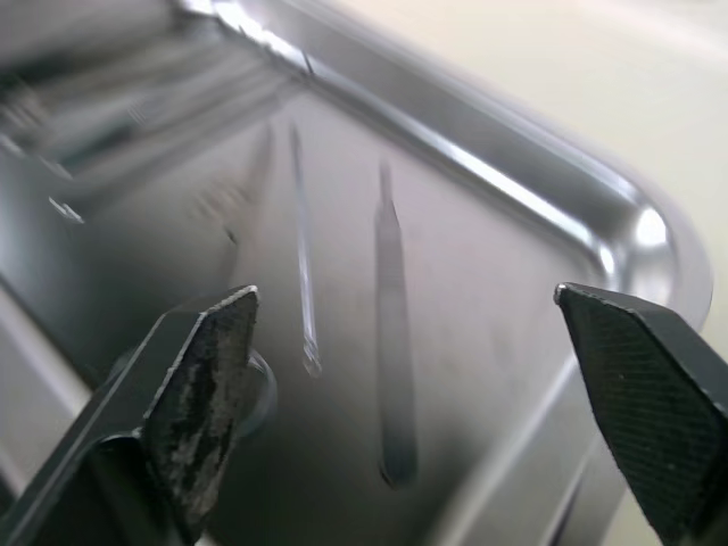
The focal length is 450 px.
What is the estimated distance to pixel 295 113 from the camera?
0.201 m

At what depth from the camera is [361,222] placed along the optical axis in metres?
0.168

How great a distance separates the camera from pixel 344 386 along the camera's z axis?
0.417 feet

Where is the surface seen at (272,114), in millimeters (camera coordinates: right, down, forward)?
(-41, -69, 199)

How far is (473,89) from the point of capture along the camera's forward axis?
181mm

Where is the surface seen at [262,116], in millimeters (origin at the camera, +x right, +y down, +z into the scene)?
(-46, -68, 197)

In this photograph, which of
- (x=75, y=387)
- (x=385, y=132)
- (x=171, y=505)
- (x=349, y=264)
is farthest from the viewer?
(x=385, y=132)

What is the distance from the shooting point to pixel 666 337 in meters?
0.065

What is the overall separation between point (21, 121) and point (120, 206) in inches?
2.43

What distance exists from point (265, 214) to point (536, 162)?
10.4 cm

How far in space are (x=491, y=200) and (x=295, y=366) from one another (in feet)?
0.344

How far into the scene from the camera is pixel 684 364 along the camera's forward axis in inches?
2.38

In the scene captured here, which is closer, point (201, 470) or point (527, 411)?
point (201, 470)

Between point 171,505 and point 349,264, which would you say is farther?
point 349,264

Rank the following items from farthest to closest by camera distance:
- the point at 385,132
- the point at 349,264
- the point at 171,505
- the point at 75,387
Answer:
the point at 385,132
the point at 349,264
the point at 75,387
the point at 171,505

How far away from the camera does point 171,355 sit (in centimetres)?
6.4

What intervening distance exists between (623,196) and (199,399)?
0.152m

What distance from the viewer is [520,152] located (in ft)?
0.565

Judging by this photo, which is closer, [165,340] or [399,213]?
[165,340]

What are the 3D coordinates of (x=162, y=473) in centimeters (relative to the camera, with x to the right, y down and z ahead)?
(-2.7, 2.7, 5.9)

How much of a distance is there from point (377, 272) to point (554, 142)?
0.083 meters

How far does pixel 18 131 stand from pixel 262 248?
0.360 ft

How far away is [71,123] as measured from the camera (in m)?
0.178
